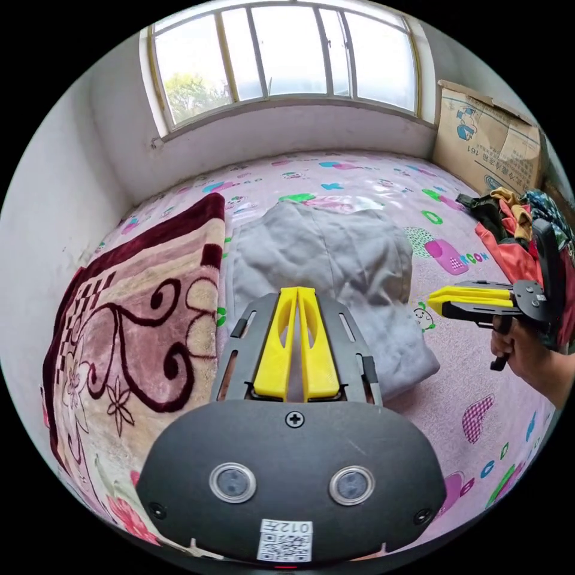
Input: how far is it the spot at pixel 143,302 to the spot at pixel 265,142
In cm, please. Reply in plain English.
Output: About 122.5cm apart.
Input: the depth at the spot at pixel 143,302? In cm, please. Reply in plain English.
Output: Maybe 27.9cm.
Input: Estimate depth: the spot at pixel 142,271. In cm, please. Reply in plain English.
Output: The spot at pixel 142,271 sits about 33.5cm away.
Input: Which is farther out, the spot at pixel 197,159 or the spot at pixel 211,248? Reply in plain English.
Output: The spot at pixel 197,159 is further.
Input: Report the point-to-point distance between the spot at pixel 197,159 and the spot at pixel 142,271. In cm, please. Reply in plain English.
Output: Close to 108.3cm.
Input: When you look at this photo, can you tell me which of the two, the spot at pixel 265,142 or the spot at pixel 335,333, is positioned farther away from the camera that took it? Reply in plain English.
Output: It would be the spot at pixel 265,142.
